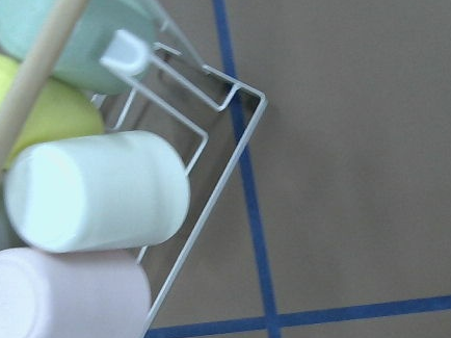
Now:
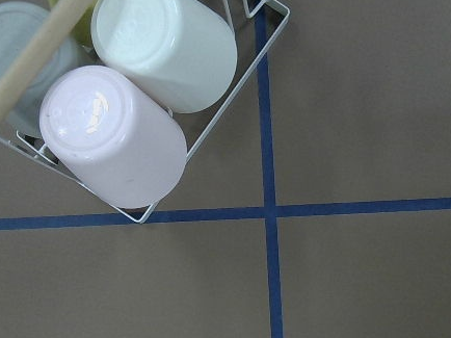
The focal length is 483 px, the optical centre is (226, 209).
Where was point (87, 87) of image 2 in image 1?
[1, 280]
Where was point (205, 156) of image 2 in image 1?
[195, 264]
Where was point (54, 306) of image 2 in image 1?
out of view
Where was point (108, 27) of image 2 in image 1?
[20, 204]
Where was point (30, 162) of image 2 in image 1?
hidden
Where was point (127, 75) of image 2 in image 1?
[48, 252]
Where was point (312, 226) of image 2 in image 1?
[321, 335]
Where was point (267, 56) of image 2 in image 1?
[249, 146]
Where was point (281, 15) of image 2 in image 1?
[257, 99]
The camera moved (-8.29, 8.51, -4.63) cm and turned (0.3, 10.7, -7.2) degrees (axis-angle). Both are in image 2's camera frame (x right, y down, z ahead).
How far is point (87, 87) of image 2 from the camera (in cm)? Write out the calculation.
In image 1: (1, 280)
Lens distortion: small
With the camera's turn undone = (1, 280) rotated by (-0.3, -10.7, 7.2) degrees = (-129, 253)
Shift in x = -129 − 87 = -216 px
Pixels from centre = -129 − 226 = -355 px
Depth = (focal length × move right − pixels from centre × move ahead) / shift = (483 × (-8.29) − (-355) × (-4.63)) / (-216) = (-4004.07 − 1643.65) / (-216) = -5647.72 / (-216) = 26.1 cm
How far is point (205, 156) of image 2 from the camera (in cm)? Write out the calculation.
In image 1: (195, 264)
Lens distortion: small
With the camera's turn undone = (195, 264) rotated by (-0.3, -10.7, 7.2) degrees = (95, 258)
Shift in x = 95 − 205 = -110 px
Pixels from centre = 95 − 226 = -131 px
Depth = (focal length × move right − pixels from centre × move ahead) / shift = (483 × (-8.29) − (-131) × (-4.63)) / (-110) = (-4004.07 − 606.53) / (-110) = -4610.6 / (-110) = 41.9 cm
